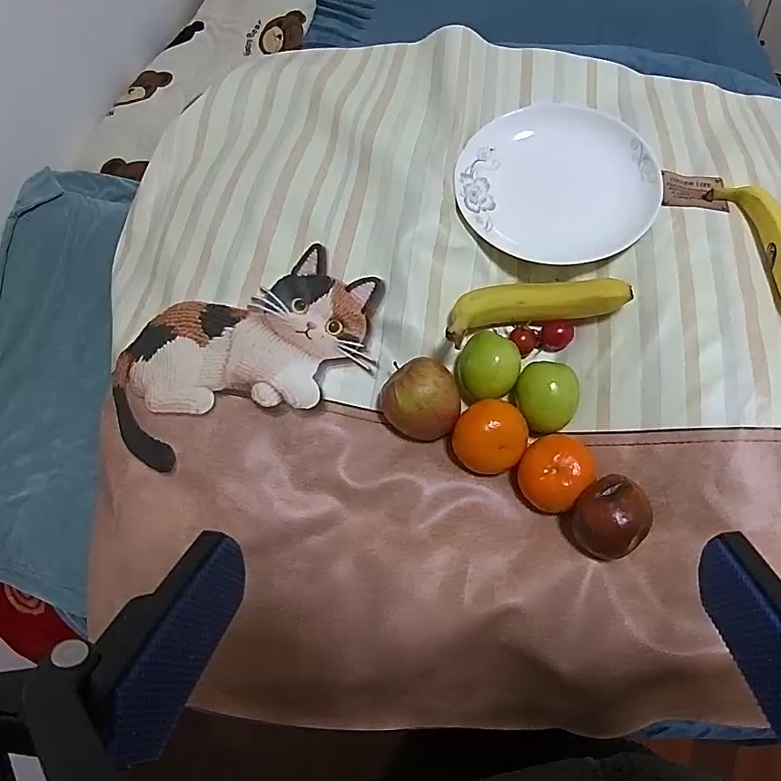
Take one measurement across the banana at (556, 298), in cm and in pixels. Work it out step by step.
Physical size ≈ 15.6 cm
Endpoints: (448, 322), (626, 283)
Apparent size = √((626 - 448)² + (322 - 283)²) = 182 px
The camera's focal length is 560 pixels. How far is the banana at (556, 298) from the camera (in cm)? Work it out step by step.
Distance = focal length · physical size / apparent size = 560 · 15.6 / 182 = 48.0 cm
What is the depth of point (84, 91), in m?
0.904
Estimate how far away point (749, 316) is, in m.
0.460
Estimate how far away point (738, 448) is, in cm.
42.2
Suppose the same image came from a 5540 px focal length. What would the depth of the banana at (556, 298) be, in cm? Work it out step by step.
Distance = focal length · physical size / apparent size = 5540 · 15.6 / 182 = 474.9 cm
